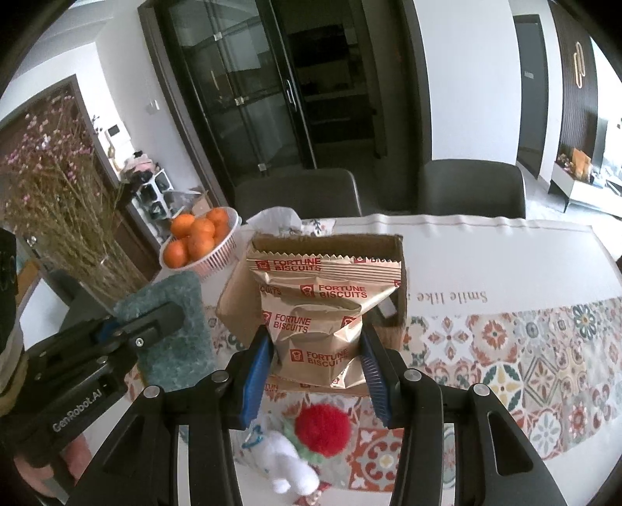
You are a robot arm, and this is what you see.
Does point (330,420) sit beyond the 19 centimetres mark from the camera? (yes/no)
Yes.
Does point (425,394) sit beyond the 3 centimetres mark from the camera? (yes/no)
Yes.
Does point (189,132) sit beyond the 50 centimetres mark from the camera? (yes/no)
Yes.
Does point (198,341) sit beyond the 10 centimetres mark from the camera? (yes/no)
Yes.
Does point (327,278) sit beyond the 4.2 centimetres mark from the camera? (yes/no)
Yes.
